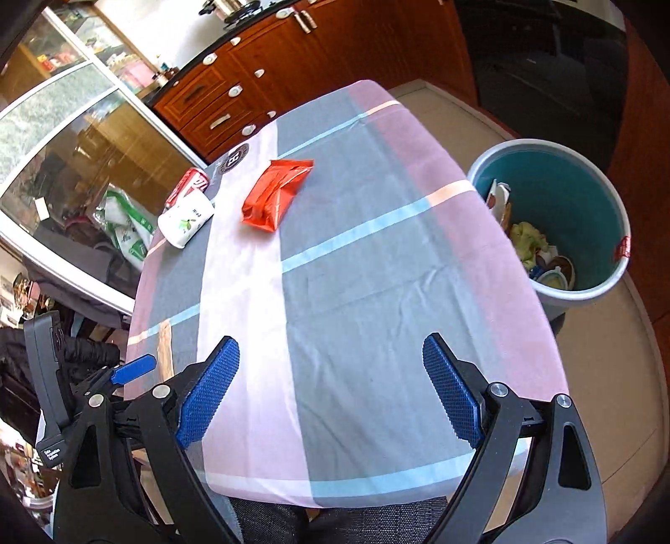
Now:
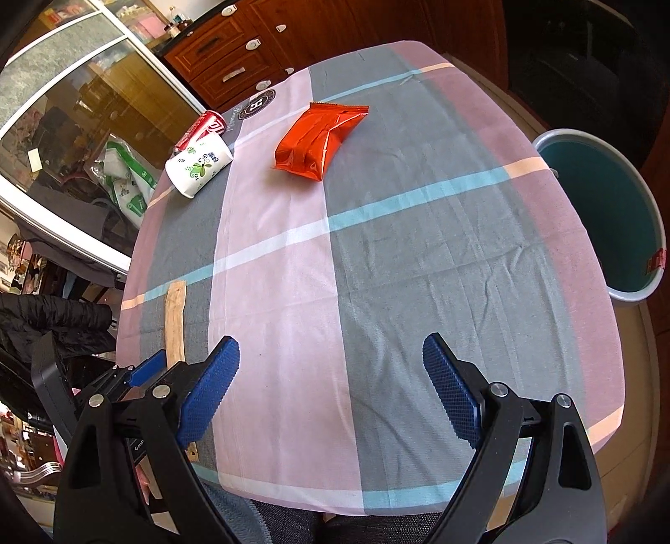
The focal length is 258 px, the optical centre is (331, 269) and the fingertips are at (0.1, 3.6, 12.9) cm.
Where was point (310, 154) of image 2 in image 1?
[266, 209]
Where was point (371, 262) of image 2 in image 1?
[310, 295]
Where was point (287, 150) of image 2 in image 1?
[249, 206]
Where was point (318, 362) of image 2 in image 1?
[273, 375]
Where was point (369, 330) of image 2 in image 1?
[308, 349]
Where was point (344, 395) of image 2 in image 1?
[291, 401]
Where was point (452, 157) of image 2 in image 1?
[381, 196]
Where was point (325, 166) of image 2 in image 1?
[278, 218]
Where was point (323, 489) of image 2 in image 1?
[281, 480]
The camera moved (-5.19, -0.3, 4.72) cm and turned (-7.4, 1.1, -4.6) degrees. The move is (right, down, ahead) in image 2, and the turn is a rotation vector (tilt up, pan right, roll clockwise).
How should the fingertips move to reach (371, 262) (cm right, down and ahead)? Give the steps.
Same point in image 1: (310, 295)
Lens distortion: small
Corrected for the turn = (310, 295) rotated by (7.4, -1.1, 4.6) degrees = (304, 260)
Parallax in x = 304 − 371 = -67 px
Pixels from centre = 304 − 331 = -27 px
Depth = (focal length × move right − pixels from centre × move ahead) / parallax = (258 × (-5.19) − (-27) × 4.72) / (-67) = (-1339.02 − (-127.44)) / (-67) = -1211.58 / (-67) = 18.1 cm
Right of the camera = (x − centre x) × depth / focal length = (371 − 331) × 18.1 / 258 = 2.8 cm
Down from the camera = (y − centre y) × depth / focal length = (262 − 269) × 18.1 / 258 = -0.5 cm
Offset = (right, down, depth) − fingertips = (2.8, -0.5, 18.1) − (0.1, 3.6, 12.9) = (2.7, -4.1, 5.2) cm
Would the fingertips close on that exact spot? no
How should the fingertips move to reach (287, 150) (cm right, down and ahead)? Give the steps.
Same point in image 1: (249, 206)
Lens distortion: small
Corrected for the turn = (249, 206) rotated by (7.4, -1.1, 4.6) degrees = (247, 162)
Parallax in x = 247 − 287 = -40 px
Pixels from centre = 247 − 331 = -84 px
Depth = (focal length × move right − pixels from centre × move ahead) / parallax = (258 × (-5.19) − (-84) × 4.72) / (-40) = (-1339.02 − (-396.48)) / (-40) = -942.54 / (-40) = 23.6 cm
Right of the camera ≈ -4.4 cm
Down from the camera ≈ -12.0 cm
Offset = (right, down, depth) − fingertips = (-4.4, -12.0, 23.6) − (0.1, 3.6, 12.9) = (-4.5, -15.6, 10.7) cm
Would the fingertips close on that exact spot? no
